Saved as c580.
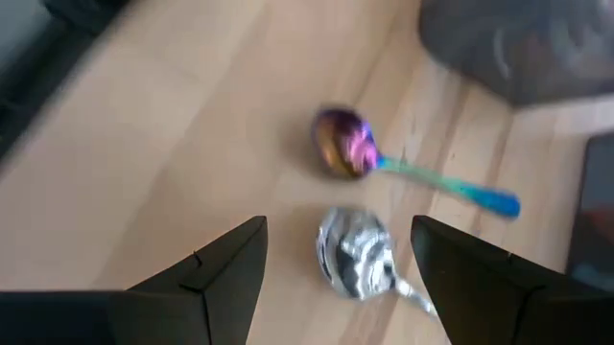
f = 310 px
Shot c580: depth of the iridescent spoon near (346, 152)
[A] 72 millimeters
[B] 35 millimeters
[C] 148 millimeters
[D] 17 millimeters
C

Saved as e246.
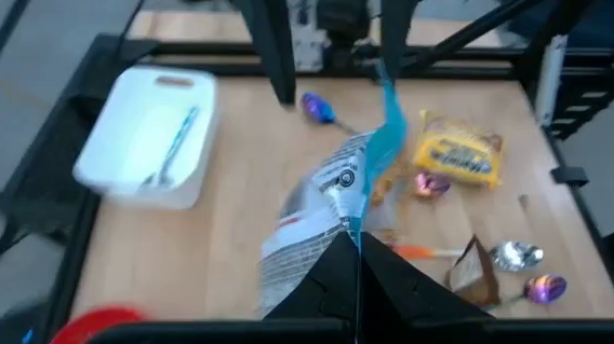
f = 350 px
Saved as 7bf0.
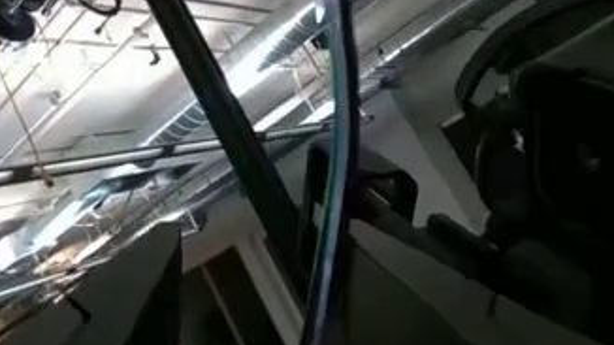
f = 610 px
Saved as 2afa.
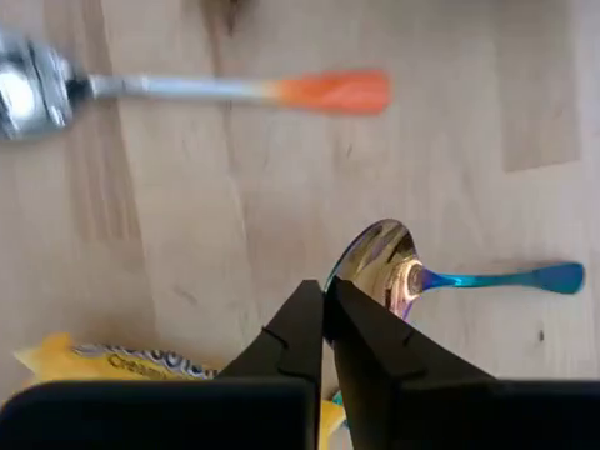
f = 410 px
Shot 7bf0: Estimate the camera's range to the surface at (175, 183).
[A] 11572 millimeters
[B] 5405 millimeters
B

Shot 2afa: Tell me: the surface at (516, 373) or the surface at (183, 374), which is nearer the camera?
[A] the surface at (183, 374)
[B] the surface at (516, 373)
A

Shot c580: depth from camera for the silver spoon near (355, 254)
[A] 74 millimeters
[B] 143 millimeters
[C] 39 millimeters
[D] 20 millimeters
B

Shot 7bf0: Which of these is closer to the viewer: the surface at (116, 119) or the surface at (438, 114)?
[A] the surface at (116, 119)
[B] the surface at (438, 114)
A

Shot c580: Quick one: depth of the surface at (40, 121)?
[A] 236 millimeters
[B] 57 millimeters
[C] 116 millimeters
C

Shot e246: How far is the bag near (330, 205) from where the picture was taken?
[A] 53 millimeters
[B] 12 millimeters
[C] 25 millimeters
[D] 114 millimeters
D

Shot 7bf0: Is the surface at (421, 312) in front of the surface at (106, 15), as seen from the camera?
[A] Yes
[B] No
A

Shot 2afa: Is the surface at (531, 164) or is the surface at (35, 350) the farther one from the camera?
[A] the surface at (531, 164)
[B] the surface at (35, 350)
A

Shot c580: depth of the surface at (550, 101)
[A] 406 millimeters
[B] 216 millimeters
B

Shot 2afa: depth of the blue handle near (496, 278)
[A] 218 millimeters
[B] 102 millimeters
A

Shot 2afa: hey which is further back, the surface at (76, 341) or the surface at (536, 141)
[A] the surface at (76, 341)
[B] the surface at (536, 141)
B

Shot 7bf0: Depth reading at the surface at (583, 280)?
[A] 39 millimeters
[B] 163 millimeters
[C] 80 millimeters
B

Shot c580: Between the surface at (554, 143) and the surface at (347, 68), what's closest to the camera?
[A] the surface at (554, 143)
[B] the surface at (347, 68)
B

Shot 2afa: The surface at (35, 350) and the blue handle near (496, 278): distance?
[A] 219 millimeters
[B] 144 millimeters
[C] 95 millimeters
A

